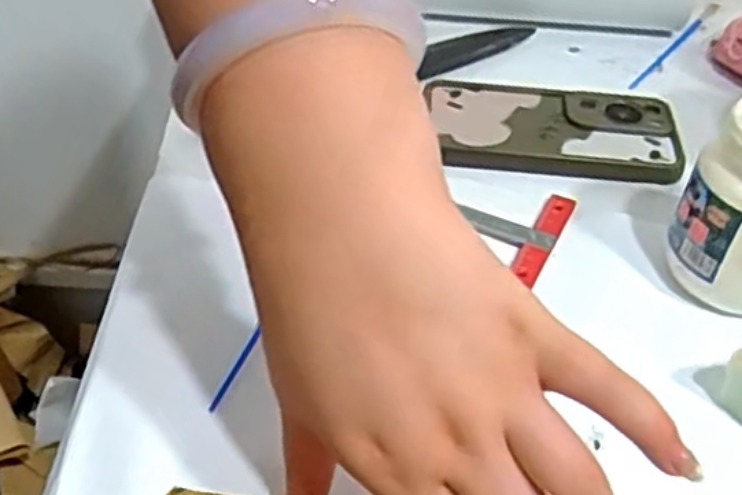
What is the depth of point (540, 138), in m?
0.521
